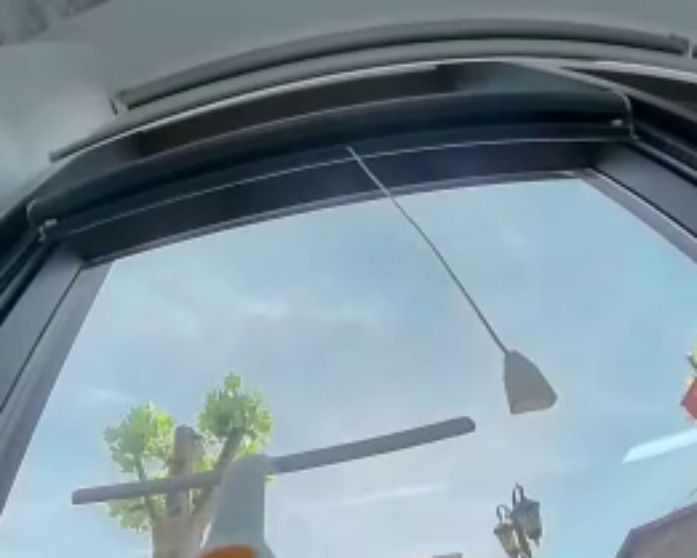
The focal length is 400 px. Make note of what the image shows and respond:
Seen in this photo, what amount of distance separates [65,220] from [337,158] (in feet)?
1.17

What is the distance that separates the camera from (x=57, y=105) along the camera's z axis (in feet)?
2.25

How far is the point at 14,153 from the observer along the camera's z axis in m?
0.51

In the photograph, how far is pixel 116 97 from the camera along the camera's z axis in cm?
102.2

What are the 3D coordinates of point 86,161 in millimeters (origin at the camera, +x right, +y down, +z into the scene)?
(-424, -228, 616)

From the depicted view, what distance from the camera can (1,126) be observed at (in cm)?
48.7

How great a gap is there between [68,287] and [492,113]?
1.945 feet

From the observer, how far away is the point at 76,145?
0.59m

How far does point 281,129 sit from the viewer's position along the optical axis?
0.51m

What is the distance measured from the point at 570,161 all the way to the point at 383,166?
10.31 inches

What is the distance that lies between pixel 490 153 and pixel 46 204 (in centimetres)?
57.5

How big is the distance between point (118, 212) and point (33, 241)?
119 mm

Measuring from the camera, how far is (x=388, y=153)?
506 mm

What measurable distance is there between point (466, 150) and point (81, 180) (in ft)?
1.62

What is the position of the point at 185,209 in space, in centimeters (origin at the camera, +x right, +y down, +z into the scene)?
(-19.8, -9.5, 49.6)

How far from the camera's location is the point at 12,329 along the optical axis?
33.1 centimetres

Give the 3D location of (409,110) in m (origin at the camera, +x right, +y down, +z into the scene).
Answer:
(0.080, -0.208, 0.528)

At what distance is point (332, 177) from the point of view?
0.51 meters
